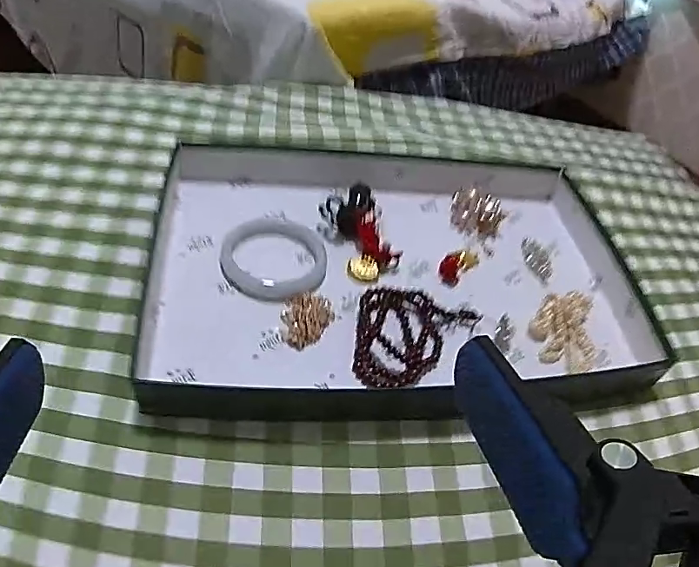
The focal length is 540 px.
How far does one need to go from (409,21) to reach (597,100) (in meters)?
1.365

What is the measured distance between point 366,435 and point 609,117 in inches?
70.69

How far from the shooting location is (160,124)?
0.443 metres

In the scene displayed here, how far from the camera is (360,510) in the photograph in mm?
250

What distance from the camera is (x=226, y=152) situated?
38.6 cm

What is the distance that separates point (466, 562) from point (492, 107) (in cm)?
87.6

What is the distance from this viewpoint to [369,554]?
23.4 centimetres

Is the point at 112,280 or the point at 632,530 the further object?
the point at 112,280

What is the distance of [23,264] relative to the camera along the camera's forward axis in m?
0.306

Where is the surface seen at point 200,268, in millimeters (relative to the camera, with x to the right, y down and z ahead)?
(-95, -9, 336)

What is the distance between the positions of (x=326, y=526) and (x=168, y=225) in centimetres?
21.4

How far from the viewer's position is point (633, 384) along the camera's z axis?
0.317 metres

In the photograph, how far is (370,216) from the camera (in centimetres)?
39.1

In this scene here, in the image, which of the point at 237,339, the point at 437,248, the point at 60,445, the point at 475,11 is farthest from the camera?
the point at 475,11

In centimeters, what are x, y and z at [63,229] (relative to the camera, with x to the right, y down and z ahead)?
(-19.9, -3.4, 33.6)

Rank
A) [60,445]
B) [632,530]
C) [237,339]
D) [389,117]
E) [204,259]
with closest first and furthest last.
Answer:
[632,530] < [60,445] < [237,339] < [204,259] < [389,117]

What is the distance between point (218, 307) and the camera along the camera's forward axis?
0.317 meters

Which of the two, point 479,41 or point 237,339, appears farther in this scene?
point 479,41

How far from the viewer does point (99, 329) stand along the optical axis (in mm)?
289

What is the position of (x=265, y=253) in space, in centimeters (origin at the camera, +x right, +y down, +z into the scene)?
(-5.6, -2.0, 35.8)

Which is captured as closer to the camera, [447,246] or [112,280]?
[112,280]

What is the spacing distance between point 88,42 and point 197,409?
3.058 feet

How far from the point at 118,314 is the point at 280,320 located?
97 mm
